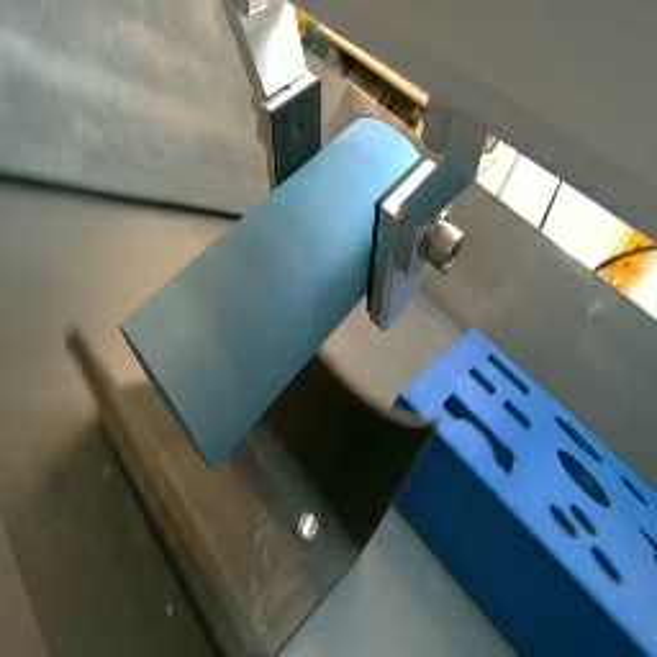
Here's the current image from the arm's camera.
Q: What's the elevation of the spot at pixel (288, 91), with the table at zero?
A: 0.138 metres
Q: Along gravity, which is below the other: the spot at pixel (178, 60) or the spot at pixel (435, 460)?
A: The spot at pixel (435, 460)
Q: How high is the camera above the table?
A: 0.149 metres
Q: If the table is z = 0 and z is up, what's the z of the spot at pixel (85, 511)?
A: 0.000 metres
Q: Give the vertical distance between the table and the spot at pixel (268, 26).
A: 0.147 metres
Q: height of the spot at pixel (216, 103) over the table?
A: 0.068 metres
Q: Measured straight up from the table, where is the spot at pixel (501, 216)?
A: 0.130 metres
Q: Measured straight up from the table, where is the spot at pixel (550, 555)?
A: 0.048 metres
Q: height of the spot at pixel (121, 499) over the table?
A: 0.000 metres
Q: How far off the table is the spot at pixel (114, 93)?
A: 0.052 metres
